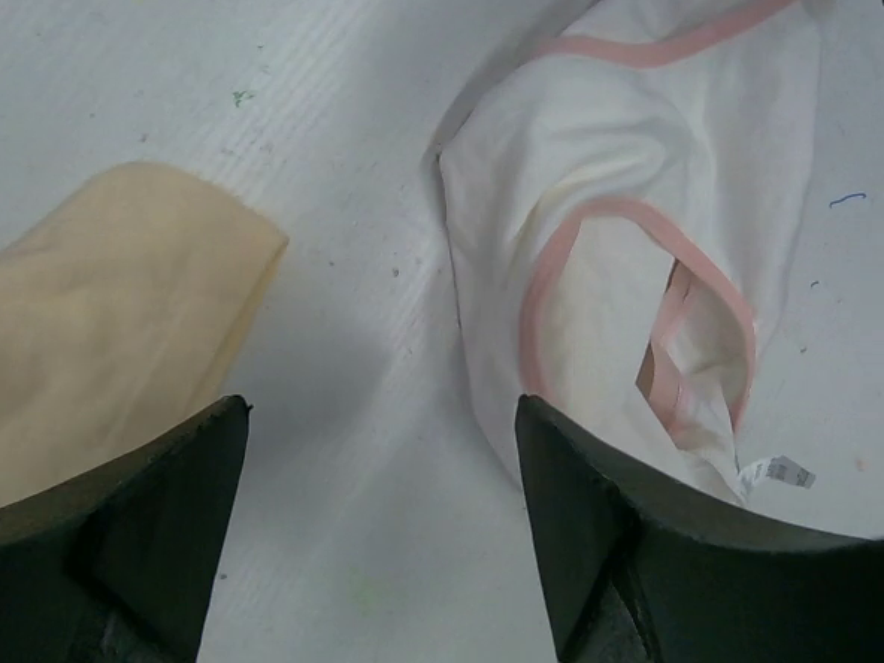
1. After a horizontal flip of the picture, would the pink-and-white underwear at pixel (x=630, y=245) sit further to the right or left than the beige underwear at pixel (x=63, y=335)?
left
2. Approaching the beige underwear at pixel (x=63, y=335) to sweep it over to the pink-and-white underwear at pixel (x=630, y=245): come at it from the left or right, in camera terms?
left
